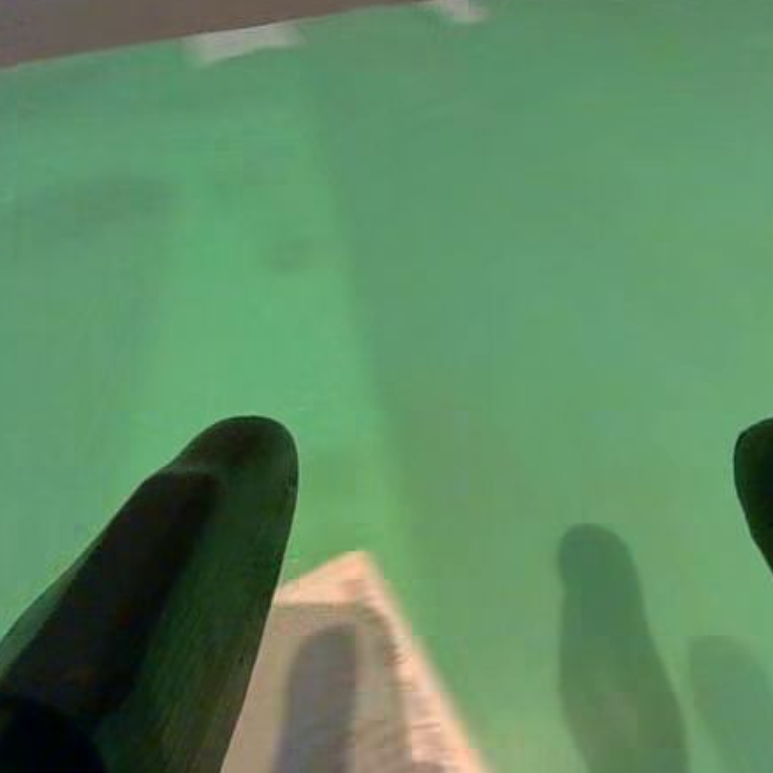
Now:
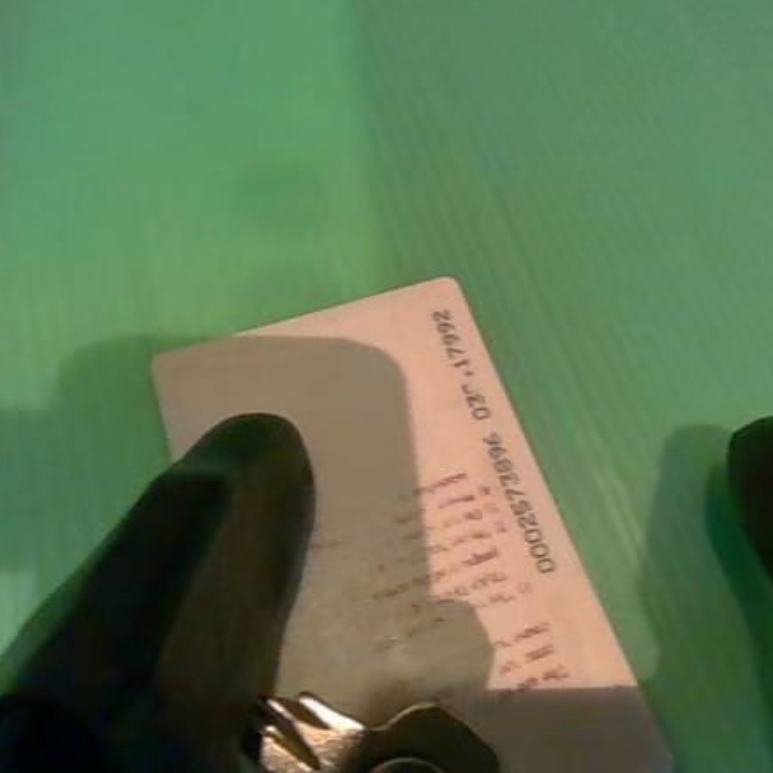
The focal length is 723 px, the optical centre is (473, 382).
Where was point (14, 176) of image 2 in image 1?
hidden
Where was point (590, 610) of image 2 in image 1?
out of view
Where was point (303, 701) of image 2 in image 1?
out of view
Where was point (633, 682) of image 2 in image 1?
out of view
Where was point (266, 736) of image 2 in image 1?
out of view
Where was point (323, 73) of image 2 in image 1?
hidden
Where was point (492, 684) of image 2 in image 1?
out of view
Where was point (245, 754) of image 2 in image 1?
out of view
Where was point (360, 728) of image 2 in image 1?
out of view
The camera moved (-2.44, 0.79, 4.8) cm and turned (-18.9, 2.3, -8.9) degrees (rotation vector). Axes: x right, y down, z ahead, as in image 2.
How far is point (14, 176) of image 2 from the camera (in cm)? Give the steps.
Match in image 1: hidden, so can't triangulate
Depth by eye: about 11.5 cm
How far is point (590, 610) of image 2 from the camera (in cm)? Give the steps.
Match in image 1: out of view, so can't triangulate
Depth by eye: about 9.8 cm
